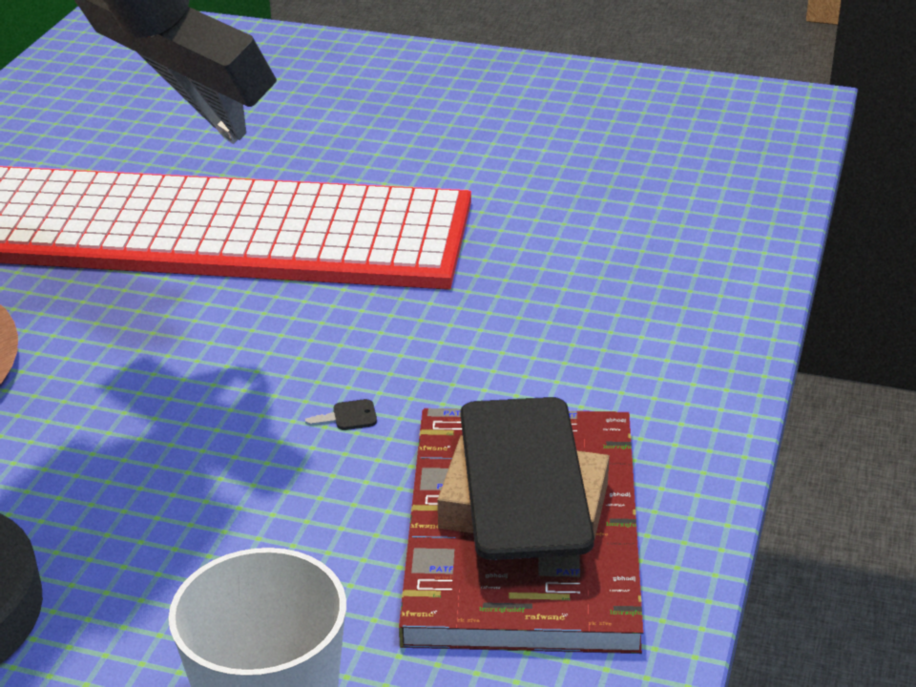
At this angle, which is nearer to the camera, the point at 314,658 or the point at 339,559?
the point at 314,658

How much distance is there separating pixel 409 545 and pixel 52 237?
0.46 meters

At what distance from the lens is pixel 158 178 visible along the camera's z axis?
131.5cm

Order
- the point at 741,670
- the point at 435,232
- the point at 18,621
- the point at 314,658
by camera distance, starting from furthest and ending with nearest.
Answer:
the point at 741,670 > the point at 435,232 > the point at 18,621 > the point at 314,658

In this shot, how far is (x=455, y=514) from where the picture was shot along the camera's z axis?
37.49 inches

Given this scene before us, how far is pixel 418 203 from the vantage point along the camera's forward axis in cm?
127.6

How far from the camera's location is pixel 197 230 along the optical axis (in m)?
1.25

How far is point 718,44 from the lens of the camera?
9.950ft

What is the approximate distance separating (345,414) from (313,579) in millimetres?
269

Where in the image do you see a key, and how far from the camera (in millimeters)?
(348,415), 1076 millimeters

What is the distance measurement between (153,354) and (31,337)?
3.74 inches

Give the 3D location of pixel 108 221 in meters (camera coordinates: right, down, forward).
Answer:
(-0.277, -0.096, 1.264)

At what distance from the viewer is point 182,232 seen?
1.25 meters

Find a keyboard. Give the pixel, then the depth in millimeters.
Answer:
[232,227], 1256 millimeters

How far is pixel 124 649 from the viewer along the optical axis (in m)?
0.91

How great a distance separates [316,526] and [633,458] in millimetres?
212

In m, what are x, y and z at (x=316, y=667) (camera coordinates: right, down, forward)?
(-0.068, 0.157, 0.771)

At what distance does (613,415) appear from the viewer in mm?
1050
